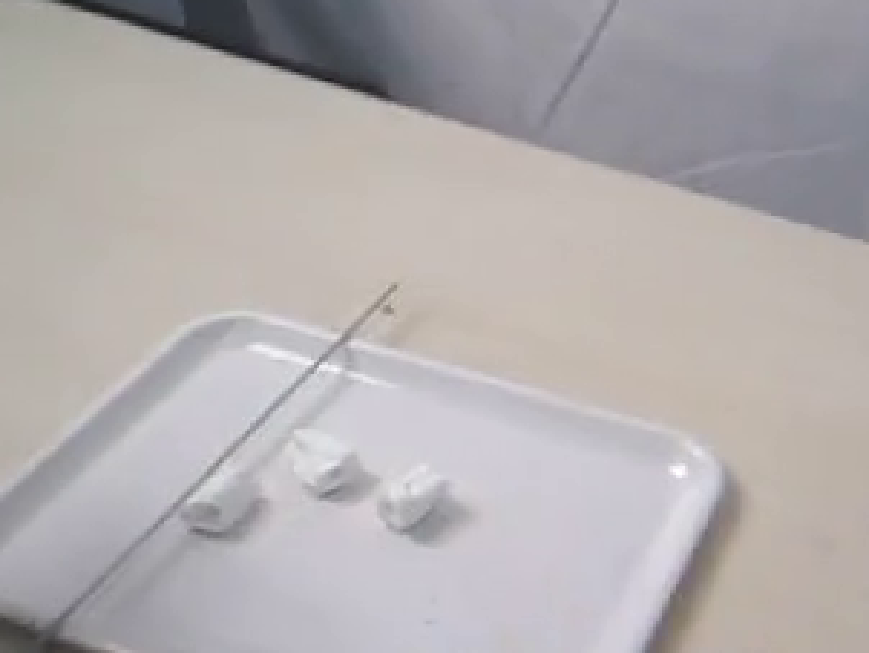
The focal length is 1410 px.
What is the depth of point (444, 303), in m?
0.691
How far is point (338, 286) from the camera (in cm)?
69.8
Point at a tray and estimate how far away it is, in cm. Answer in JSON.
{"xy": [579, 536], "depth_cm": 56.1}
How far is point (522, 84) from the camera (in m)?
0.974
